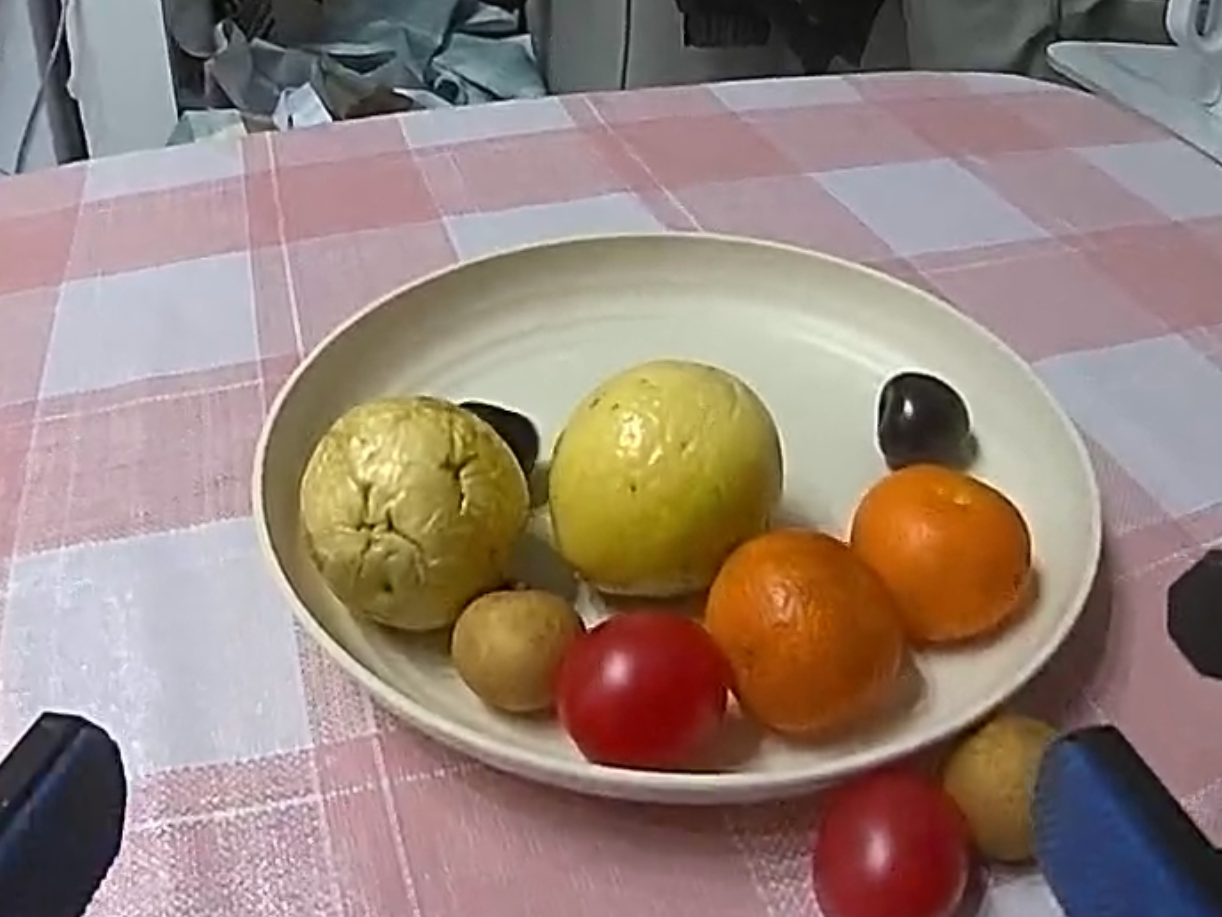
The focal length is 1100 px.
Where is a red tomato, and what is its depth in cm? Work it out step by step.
Position in the image: (643, 692)
Edge pixels: (555, 691), (730, 691)
Size in pixels = 730 - 555 = 175 px
Real size ≈ 3.2 cm
Depth = focal length × real size / size in pixels = 1100 × 3.2 / 175 = 20.1 cm
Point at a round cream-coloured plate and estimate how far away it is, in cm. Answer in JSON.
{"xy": [1034, 398], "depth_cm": 26.8}
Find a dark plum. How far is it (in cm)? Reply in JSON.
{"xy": [922, 420], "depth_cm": 26.6}
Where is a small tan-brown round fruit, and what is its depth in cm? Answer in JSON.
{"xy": [514, 651], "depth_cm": 20.2}
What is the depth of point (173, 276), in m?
0.372
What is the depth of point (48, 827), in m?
0.092
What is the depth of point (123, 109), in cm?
124.8
